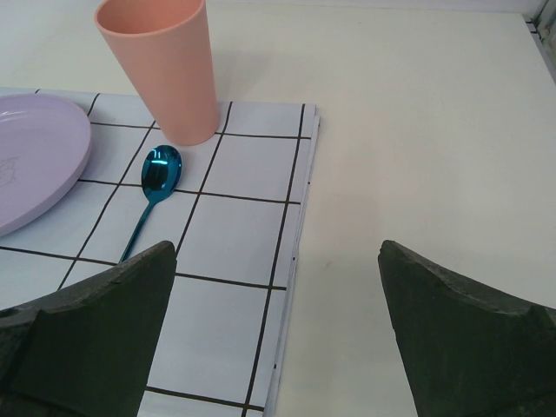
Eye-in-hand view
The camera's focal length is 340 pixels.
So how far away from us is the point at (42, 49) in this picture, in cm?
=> Approx. 49.3 cm
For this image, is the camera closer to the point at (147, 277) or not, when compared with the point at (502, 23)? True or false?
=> True
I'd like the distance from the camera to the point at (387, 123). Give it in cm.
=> Approx. 36.6 cm
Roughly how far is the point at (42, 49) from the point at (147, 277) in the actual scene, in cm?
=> Approx. 54.8 cm
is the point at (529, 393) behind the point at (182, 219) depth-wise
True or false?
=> False
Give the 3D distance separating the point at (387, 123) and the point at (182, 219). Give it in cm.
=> Approx. 23.5 cm
